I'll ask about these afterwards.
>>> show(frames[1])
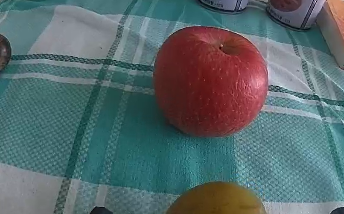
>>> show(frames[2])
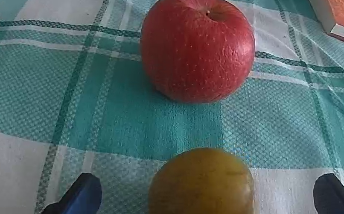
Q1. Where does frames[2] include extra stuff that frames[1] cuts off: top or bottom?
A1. Bottom.

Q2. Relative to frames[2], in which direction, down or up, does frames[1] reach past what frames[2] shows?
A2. Up.

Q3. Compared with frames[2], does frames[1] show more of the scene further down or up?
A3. Up.

